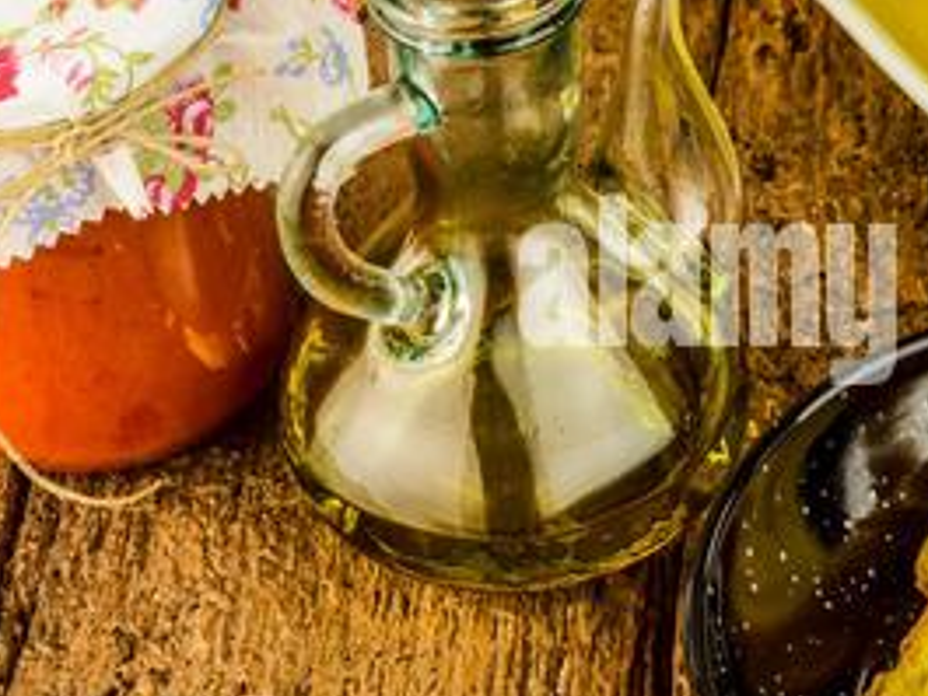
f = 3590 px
The span of the olive oil in carafe seen at (x=506, y=424) from edge to edge is 3.8 inches.
In this image, the depth of the olive oil in carafe seen at (x=506, y=424) is roughly 31.2 inches.
As the crow flies, the glass oil carafe seen at (x=513, y=264) to the olive oil in carafe seen at (x=506, y=424) is 1.4 inches.
The image puts the glass oil carafe seen at (x=513, y=264) at a depth of 31.1 inches.
